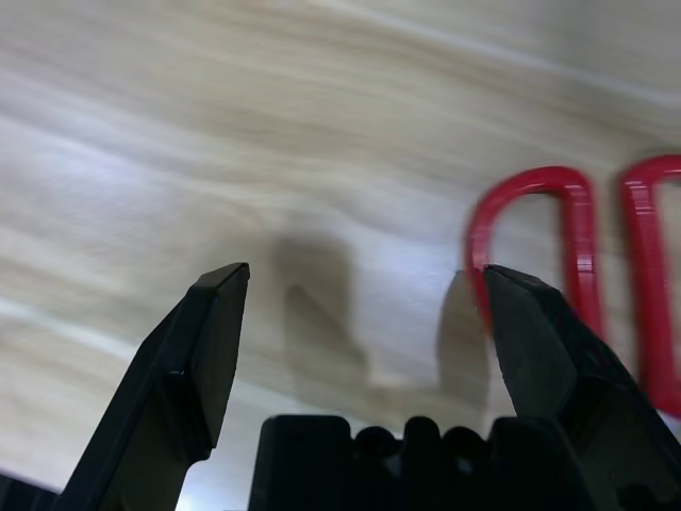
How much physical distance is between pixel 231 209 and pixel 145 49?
0.067 metres

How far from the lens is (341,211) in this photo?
141 mm

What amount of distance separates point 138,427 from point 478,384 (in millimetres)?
102

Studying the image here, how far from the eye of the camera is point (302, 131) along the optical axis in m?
0.144

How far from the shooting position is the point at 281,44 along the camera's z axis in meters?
0.148

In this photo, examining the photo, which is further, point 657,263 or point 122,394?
point 657,263

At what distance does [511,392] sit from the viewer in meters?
0.104

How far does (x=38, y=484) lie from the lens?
134mm

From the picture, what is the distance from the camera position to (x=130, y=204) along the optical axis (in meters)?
0.143

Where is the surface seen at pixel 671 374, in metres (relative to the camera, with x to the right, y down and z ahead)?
(0.105, 0.038, 0.129)

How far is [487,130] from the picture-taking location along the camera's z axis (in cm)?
14.3

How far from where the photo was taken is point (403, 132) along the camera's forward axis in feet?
0.470

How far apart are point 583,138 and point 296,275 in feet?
0.354

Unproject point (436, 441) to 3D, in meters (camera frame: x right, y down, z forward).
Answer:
(0.015, 0.028, 0.062)

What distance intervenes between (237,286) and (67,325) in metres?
0.071

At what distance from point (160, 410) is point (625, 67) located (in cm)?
17.5

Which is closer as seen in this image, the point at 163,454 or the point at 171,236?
the point at 163,454

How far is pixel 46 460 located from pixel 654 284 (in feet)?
0.669

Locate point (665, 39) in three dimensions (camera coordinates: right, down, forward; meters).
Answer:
(0.113, -0.074, 0.144)

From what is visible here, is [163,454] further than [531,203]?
No

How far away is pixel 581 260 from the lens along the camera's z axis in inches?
5.27
